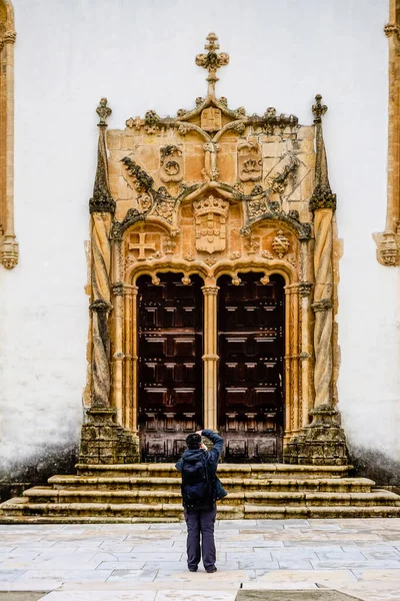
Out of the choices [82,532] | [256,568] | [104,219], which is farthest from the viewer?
[104,219]

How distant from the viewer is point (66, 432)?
12078 mm

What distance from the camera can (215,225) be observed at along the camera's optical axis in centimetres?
1234

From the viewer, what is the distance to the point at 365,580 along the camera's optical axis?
7223 millimetres

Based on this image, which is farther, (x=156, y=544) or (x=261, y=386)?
(x=261, y=386)

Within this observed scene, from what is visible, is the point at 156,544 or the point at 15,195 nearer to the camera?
the point at 156,544

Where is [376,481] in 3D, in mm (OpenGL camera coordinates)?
(2189, -2238, -11789)

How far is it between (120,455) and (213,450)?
4242 millimetres

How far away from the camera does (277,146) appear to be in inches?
485

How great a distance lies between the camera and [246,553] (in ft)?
28.0

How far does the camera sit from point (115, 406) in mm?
12102

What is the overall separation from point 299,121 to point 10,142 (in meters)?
3.76

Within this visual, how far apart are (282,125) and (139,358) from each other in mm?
3538

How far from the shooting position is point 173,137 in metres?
12.4

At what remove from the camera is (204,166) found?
12.4 metres

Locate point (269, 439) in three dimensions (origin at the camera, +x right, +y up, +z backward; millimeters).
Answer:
(899, -1792, -12305)

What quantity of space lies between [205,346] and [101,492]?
234 centimetres

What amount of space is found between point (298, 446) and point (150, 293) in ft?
9.03

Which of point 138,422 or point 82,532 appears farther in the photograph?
point 138,422

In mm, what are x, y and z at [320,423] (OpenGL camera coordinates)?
(1499, -1524, -11828)

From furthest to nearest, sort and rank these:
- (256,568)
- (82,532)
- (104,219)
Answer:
(104,219) → (82,532) → (256,568)

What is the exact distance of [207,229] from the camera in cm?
1233

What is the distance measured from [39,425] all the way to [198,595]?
5767 mm
